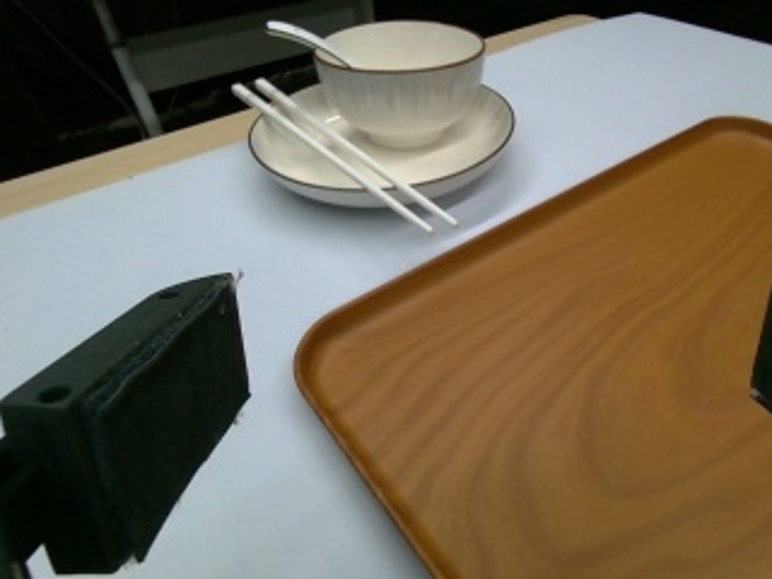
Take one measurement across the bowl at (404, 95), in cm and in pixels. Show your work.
True size ≈ 10.2 cm
Edge pixels: (322, 85), (478, 85)
Apparent size = 478 - 322 = 156 px
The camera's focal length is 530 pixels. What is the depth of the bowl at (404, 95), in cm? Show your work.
Distance from the camera = focal length · true size / apparent size = 530 · 10.2 / 156 = 34.7 cm
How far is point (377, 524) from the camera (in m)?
0.19
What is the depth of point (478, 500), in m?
0.19
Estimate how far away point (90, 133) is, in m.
1.55
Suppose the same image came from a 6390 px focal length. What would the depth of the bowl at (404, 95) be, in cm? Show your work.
Distance from the camera = focal length · true size / apparent size = 6390 · 10.2 / 156 = 417.8 cm
